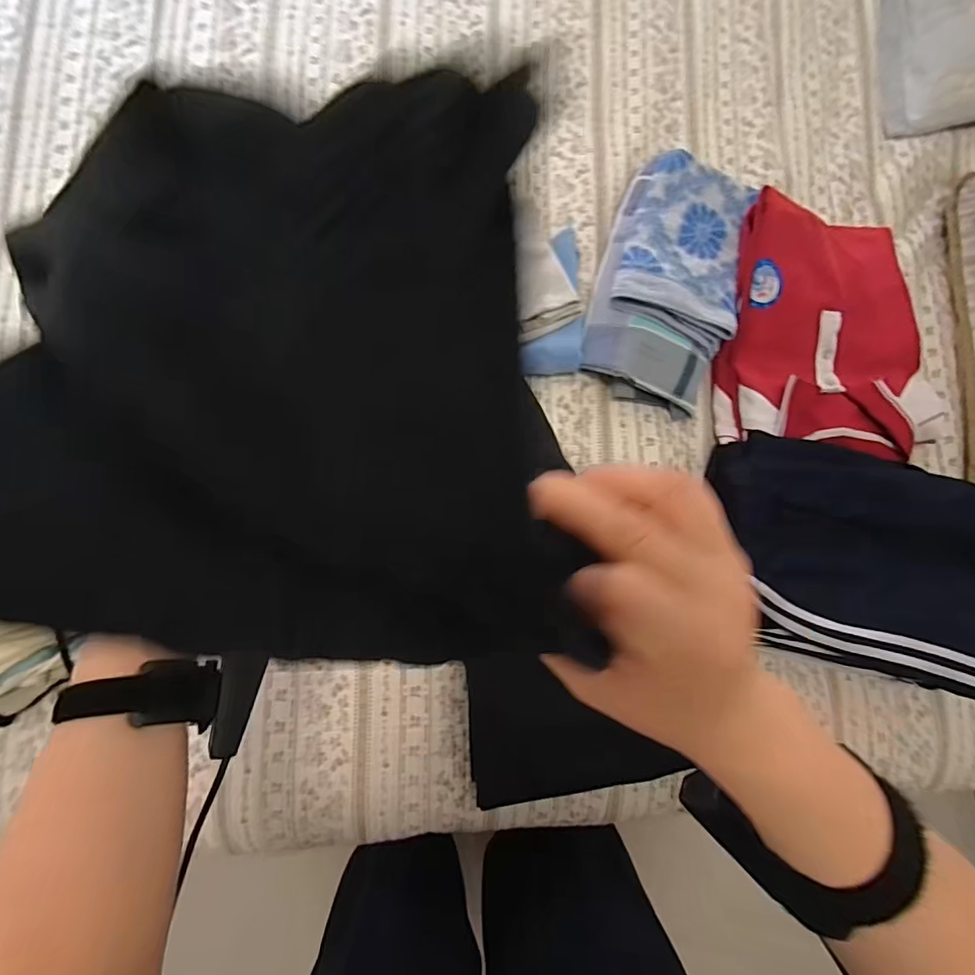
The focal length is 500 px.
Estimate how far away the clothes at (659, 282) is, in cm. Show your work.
Edge pixels: (709, 166), (636, 399)
Physical size ≈ 31.3 cm
Size in pixels = √((709 − 636)² + (399 − 166)²) = 244 px
Distance = focal length × physical size / size in pixels = 500 × 31.3 / 244 = 64.1 cm
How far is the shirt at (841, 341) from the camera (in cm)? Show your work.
Edge pixels: (771, 187), (772, 436)
Physical size ≈ 32.8 cm
Size in pixels = √((772 − 771)² + (436 − 187)²) = 249 px
Distance = focal length × physical size / size in pixels = 500 × 32.8 / 249 = 65.9 cm
